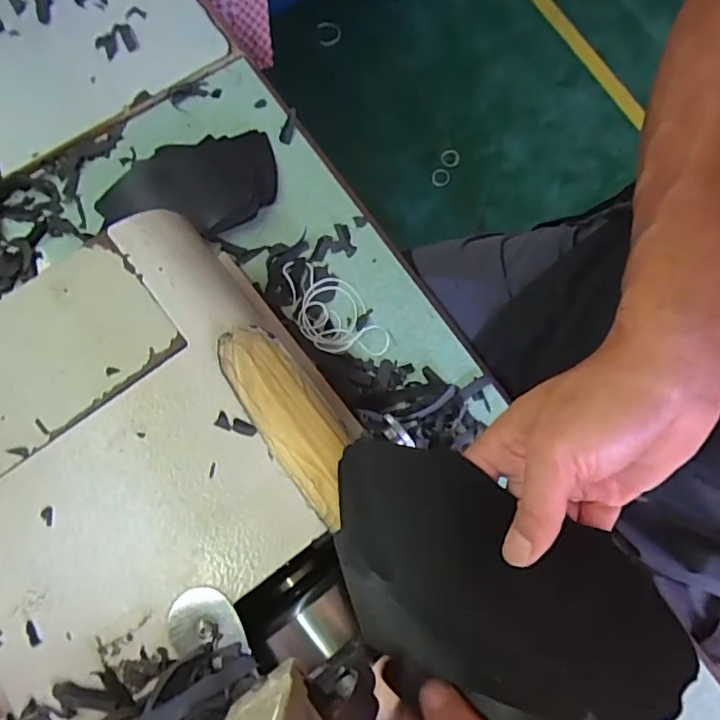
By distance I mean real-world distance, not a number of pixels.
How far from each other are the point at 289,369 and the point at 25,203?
14.10 inches

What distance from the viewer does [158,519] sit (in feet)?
0.980

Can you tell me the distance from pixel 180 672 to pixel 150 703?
18 mm

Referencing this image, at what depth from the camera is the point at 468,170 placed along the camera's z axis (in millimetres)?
1586

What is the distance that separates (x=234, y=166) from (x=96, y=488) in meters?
0.317

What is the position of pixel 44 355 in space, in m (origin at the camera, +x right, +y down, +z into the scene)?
(-0.184, -0.003, 0.320)

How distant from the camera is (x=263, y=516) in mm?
299

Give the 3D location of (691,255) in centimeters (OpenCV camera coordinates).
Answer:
(15.6, -4.9, 25.8)

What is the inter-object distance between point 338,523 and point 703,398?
0.616ft

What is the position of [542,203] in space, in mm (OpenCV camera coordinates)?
(509, -436, 1529)

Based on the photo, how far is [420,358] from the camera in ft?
1.551

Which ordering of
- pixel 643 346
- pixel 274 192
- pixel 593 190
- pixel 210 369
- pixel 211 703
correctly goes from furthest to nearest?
1. pixel 593 190
2. pixel 274 192
3. pixel 210 369
4. pixel 211 703
5. pixel 643 346

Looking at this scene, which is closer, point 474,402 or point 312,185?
point 474,402

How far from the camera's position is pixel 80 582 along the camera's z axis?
0.293 m

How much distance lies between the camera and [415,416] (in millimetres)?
452

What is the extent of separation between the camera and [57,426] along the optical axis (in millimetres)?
311

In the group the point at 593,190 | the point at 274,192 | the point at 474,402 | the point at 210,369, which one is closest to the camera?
the point at 210,369

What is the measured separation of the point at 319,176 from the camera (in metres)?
0.527

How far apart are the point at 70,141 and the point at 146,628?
459 mm

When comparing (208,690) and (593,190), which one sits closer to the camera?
(208,690)

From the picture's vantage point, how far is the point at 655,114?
0.970ft

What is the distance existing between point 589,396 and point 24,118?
577mm
